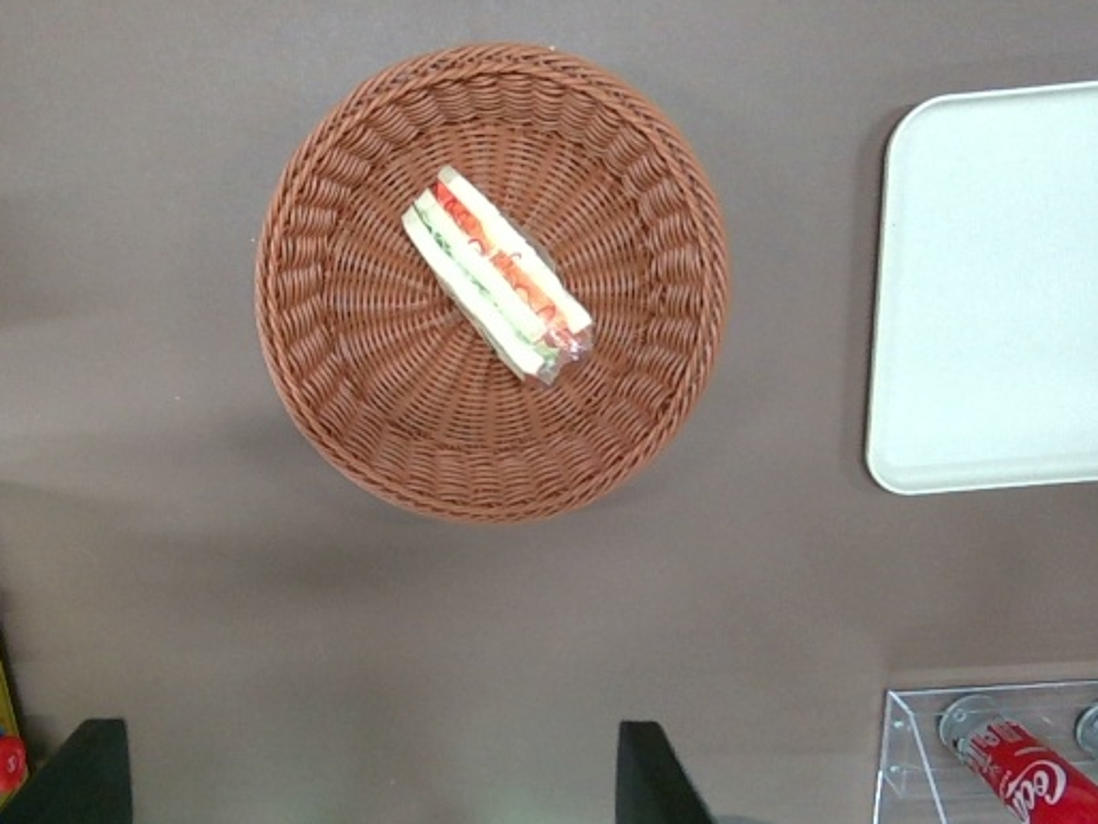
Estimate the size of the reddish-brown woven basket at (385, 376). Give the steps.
Actual size ≈ 29.0 cm
Opposite edges: (492, 45), (492, 519)
Size in the image = 519 - 45 = 474 px
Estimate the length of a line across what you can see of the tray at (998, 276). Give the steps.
Actual size ≈ 26.6 cm
Opposite edges: (992, 92), (992, 485)
Size in the image = 485 - 92 = 393 px
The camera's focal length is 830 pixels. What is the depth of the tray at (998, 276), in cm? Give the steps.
Depth = focal length · actual size / size in the image = 830 · 26.6 / 393 = 56.2 cm
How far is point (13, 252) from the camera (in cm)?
56.8
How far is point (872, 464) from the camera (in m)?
0.594
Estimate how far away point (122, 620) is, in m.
0.650
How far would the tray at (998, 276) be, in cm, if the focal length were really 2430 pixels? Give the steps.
Depth = focal length · actual size / size in the image = 2430 · 26.6 / 393 = 164.5 cm
